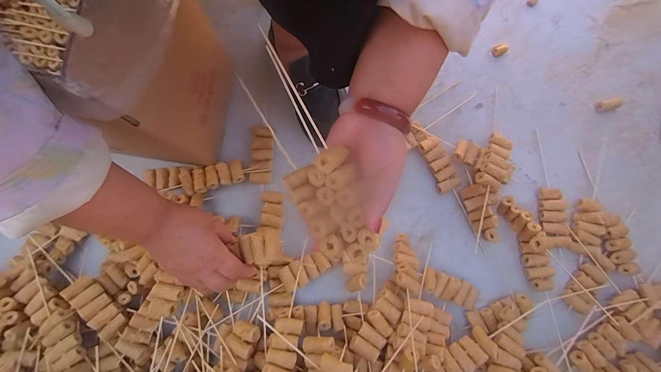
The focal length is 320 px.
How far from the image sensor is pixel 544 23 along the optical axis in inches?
24.46

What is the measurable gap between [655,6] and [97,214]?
0.963 metres

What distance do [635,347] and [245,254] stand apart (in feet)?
1.941

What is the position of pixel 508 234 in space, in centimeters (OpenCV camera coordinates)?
(29.6, 8.0, 53.0)

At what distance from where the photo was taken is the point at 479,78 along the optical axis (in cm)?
58.8

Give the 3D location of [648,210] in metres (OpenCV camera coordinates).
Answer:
(0.544, 0.043, 0.546)

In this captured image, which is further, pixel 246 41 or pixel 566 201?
pixel 246 41

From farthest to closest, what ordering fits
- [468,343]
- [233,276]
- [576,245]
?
[576,245] → [468,343] → [233,276]

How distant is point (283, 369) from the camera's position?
0.397m

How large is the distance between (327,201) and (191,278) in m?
0.199

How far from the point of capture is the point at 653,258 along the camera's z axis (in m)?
0.541

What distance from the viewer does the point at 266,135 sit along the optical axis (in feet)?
1.834

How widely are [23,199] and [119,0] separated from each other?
0.179 m

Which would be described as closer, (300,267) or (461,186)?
(300,267)

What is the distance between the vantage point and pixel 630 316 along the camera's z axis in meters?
0.463

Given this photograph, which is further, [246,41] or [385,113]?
[246,41]

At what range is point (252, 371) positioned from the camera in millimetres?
425

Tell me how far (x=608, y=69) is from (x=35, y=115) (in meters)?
0.842

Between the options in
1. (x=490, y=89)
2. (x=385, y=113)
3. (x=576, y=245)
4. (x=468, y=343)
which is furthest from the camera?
(x=490, y=89)

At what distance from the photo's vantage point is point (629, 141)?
0.558 metres

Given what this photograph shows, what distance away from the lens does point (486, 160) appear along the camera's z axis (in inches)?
20.09

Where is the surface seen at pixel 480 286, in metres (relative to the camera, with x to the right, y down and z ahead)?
(0.242, 0.162, 0.511)

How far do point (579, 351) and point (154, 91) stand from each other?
65.5 cm
